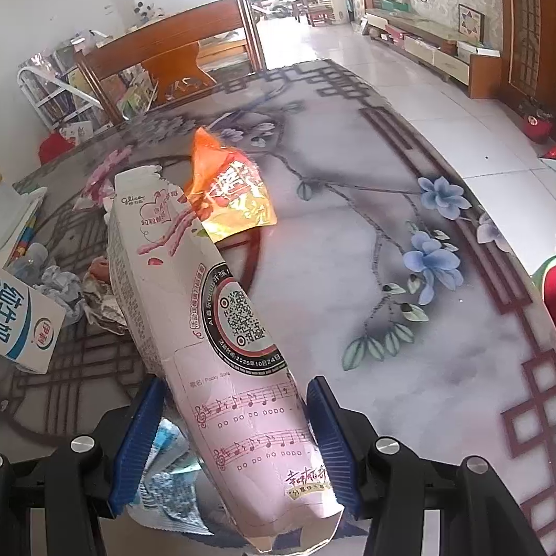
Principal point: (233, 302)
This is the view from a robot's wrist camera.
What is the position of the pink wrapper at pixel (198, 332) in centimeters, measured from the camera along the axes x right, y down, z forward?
(-1.3, 1.0, 11.5)
